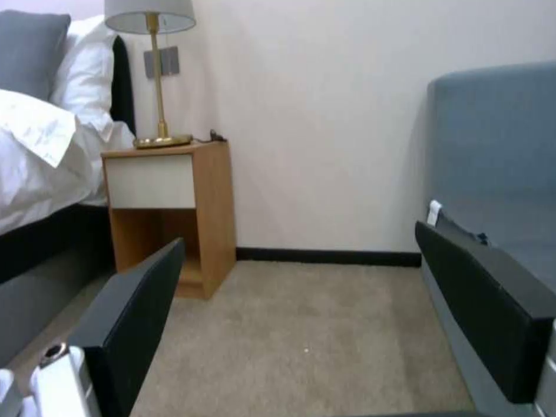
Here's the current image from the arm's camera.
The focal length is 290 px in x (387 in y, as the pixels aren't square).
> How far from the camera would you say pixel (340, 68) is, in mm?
About 1147 mm.
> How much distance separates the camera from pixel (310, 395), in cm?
I'd say 69.7 cm.
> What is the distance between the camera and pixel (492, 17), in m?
It's roughly 1.003 m from the lens.
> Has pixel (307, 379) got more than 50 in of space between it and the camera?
no
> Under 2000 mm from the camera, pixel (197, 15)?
yes
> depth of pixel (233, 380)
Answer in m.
Maybe 0.757 m.
